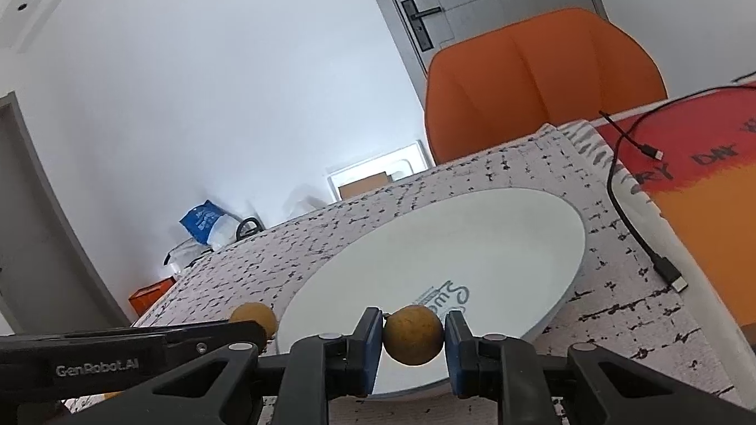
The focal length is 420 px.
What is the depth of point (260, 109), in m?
1.802
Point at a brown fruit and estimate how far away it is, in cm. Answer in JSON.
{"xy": [412, 332], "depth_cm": 12.0}
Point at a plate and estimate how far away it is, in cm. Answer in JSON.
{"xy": [498, 254], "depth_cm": 28.7}
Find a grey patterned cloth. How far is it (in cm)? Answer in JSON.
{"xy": [621, 307], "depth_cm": 20.3}
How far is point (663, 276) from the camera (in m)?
0.200
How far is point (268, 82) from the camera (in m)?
1.740
